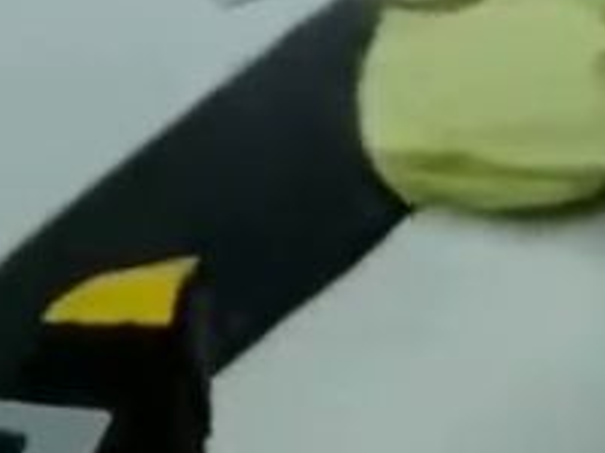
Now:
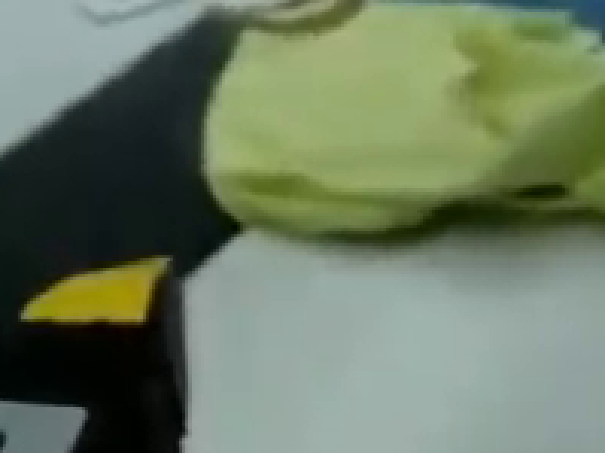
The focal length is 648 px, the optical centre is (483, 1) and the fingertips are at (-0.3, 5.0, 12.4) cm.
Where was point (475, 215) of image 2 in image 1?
out of view
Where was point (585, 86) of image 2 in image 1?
out of view
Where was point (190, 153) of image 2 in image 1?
[349, 133]
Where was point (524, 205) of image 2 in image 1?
out of view
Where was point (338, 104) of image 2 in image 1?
[492, 81]
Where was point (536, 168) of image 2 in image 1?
out of view
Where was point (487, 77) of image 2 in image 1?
out of view
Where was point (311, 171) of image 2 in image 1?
[478, 148]
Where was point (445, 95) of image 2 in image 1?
[594, 70]
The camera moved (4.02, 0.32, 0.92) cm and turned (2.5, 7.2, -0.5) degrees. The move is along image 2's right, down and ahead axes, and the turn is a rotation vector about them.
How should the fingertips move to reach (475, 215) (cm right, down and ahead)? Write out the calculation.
Same point in image 1: out of view, so can't triangulate
Depth ~ 29.8 cm
Right of the camera ~ -0.4 cm
Down from the camera ~ 10.2 cm
Offset = (right, down, depth) - fingertips = (-0.4, 10.2, 29.8) - (-0.3, 5.0, 12.4) = (-0.1, 5.2, 17.4) cm
Would the fingertips close on that exact spot? no
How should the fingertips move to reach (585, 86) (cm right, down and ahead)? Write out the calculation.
Same point in image 1: out of view, so can't triangulate
Depth ~ 29.5 cm
Right of the camera = (x - centre x) * depth / focal length = (585 - 483) * 29.5 / 648 = 4.6 cm
Down from the camera = (y - centre y) * depth / focal length = (86 - 1) * 29.5 / 648 = 3.9 cm
Offset = (right, down, depth) - fingertips = (4.6, 3.9, 29.5) - (-0.3, 5.0, 12.4) = (4.9, -1.1, 17.1) cm
Would the fingertips close on that exact spot? no
